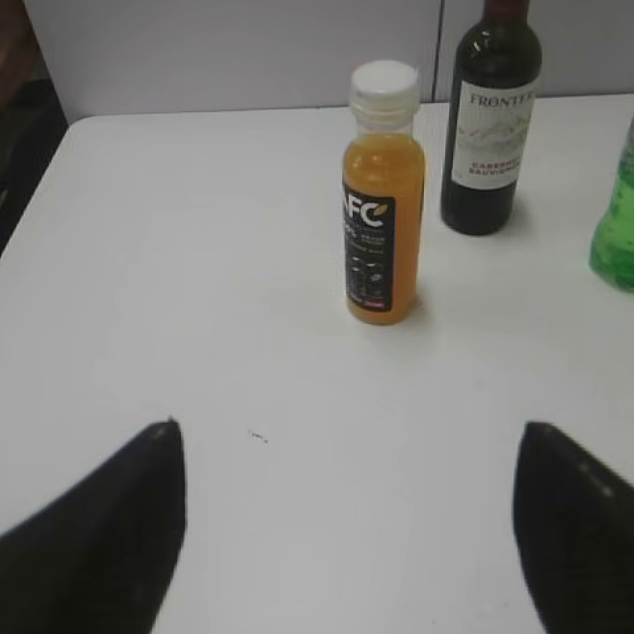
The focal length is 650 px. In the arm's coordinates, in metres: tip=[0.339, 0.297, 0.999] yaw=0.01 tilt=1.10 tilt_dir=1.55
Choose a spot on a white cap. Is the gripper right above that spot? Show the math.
White cap: pixel (385, 87)
Spot straight below the gripper: below the image
Offset right in the image ≈ 0.026 m
Offset up in the image ≈ 0.262 m
Image right, in the arm's axes = (cos(yaw), sin(yaw)) = (cos(0.01), sin(0.01)) = (1.000, 0.010)
Image up, in the arm's axes = (-sin(yaw), cos(yaw)) = (-0.010, 1.000)
Move = offset right * image right + offset up * image up = 0.026 * (1.000, 0.010) + 0.262 * (-0.010, 1.000) = (0.023, 0.262) m
Goal = tip + move = (0.339, 0.297) + (0.023, 0.262) = (0.362, 0.559) m
Length of the move = sqrt(0.023^2 + 0.262^2) = 0.263 m
Lined up (within 0.02 m)? 0.263 >= 0.02, so no
